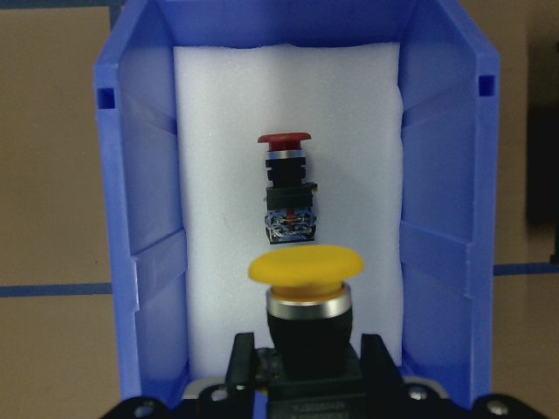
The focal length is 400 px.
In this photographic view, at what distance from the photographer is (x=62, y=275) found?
344 mm

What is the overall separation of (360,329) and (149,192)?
0.642 feet

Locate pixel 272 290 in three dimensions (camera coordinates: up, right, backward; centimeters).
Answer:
(-2.9, -0.3, -15.1)

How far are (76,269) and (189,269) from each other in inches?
4.16

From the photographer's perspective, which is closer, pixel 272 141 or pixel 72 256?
pixel 272 141

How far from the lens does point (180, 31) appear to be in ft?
0.959

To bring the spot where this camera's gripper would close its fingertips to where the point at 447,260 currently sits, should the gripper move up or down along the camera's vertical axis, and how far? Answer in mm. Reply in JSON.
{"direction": "up", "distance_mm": 28}

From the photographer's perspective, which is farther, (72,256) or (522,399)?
(522,399)

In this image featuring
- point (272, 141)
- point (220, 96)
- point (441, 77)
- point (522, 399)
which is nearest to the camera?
point (441, 77)

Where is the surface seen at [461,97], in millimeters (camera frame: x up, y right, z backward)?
(61, 97, -218)

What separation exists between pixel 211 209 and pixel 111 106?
126 millimetres

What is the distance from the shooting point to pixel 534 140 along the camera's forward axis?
34.6cm

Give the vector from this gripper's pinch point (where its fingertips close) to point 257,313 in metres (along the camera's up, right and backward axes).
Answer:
(-0.024, -0.032, -0.161)

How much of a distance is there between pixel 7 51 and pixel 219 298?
0.871 ft

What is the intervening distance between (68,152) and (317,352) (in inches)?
11.36

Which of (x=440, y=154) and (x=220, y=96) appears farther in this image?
(x=220, y=96)

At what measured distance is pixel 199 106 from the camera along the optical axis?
1.005 ft

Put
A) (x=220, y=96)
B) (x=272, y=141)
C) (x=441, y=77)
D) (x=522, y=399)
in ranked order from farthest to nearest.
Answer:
(x=522, y=399)
(x=220, y=96)
(x=272, y=141)
(x=441, y=77)

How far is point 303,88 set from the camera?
308 millimetres

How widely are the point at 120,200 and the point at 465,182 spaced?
18.1 cm

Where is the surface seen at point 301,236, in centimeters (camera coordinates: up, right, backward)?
(-1.8, 1.4, -28.9)

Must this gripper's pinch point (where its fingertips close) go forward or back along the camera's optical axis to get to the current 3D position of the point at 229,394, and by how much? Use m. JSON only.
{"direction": "back", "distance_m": 0.048}

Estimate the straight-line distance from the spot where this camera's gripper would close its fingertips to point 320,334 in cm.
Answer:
2.4

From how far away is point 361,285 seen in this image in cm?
32.2

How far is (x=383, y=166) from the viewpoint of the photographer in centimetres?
31.4

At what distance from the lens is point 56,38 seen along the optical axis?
1.078 ft

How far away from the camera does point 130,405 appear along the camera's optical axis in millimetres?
103
